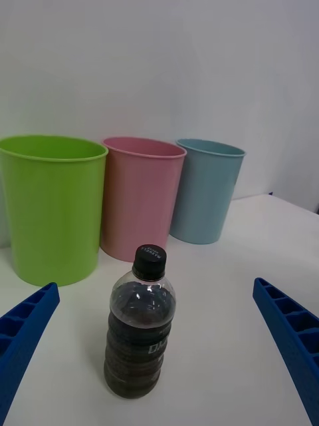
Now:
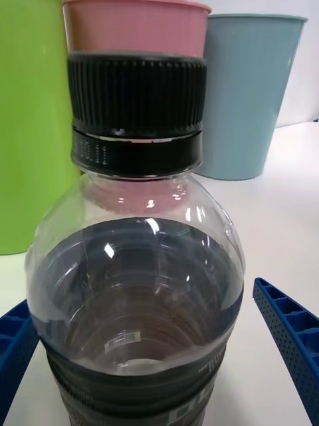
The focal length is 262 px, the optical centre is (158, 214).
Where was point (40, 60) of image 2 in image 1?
[95, 187]
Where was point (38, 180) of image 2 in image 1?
[81, 244]
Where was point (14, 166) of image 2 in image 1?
[72, 237]
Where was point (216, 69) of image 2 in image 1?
[191, 176]
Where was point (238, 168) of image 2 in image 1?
[202, 236]
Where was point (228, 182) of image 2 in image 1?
[194, 245]
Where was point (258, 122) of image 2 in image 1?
[216, 209]
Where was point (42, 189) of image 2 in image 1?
[82, 249]
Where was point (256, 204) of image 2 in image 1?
[210, 263]
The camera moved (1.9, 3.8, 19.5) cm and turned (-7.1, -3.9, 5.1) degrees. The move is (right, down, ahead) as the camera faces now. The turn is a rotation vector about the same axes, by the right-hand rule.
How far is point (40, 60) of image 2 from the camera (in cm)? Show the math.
In image 1: (95, 187)
Lens distortion: small
Without the rotation = (95, 187) rotated by (7.1, 3.9, -5.1) degrees = (109, 159)
Disparity in y = 159 - 60 = 99 px
Pixels from centre = 159 - 214 = -55 px
Depth = (focal length × move down - pixels from centre × move ahead) / disparity = (262 × 3.8 - (-55) × 19.5) / 99 = (995.6 - (-1072.5)) / 99 = 2068.1 / 99 = 20.9 cm
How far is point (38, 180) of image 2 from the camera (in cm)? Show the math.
In image 1: (81, 244)
Lens distortion: small
Without the rotation = (81, 244) rotated by (7.1, 3.9, -5.1) degrees = (102, 217)
Disparity in x = 102 - 38 = 64 px
Pixels from centre = 102 - 158 = -56 px
Depth = (focal length × move right - pixels from centre × move ahead) / disparity = (262 × 1.9 - (-56) × 19.5) / 64 = (497.8 - (-1092)) / 64 = 1589.8 / 64 = 24.8 cm
